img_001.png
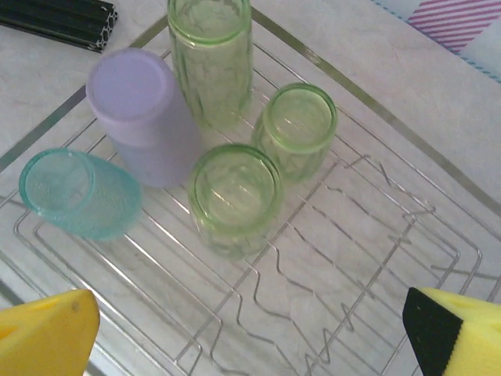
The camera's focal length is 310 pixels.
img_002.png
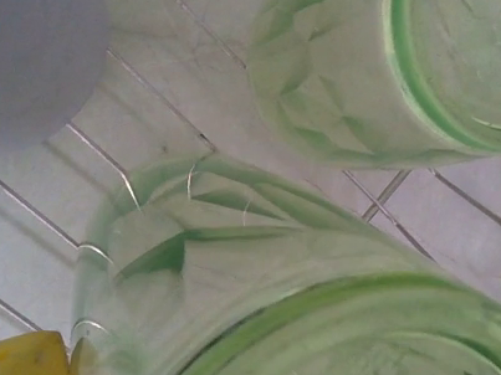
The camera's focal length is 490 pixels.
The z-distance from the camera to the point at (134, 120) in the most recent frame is 19.9 cm.
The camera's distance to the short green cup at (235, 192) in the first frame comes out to 19.2 cm.
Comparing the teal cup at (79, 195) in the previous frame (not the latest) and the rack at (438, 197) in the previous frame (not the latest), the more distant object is the rack.
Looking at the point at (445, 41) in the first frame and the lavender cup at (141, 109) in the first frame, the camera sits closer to the lavender cup at (141, 109) in the first frame.
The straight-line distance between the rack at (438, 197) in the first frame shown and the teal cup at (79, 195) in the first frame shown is 39.6 cm.
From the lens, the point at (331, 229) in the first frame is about 36.0 cm away.
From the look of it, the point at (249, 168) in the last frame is 21.5 cm from the camera.
